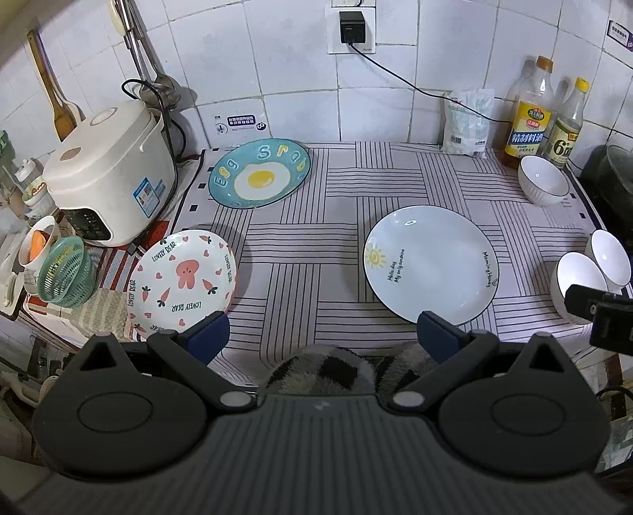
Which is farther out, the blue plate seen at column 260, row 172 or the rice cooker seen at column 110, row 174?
The blue plate.
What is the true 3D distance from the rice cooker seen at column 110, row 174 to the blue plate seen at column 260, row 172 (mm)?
289 millimetres.
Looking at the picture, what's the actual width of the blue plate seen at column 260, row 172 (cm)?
20 centimetres.
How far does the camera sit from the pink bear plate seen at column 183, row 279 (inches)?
17 inches.
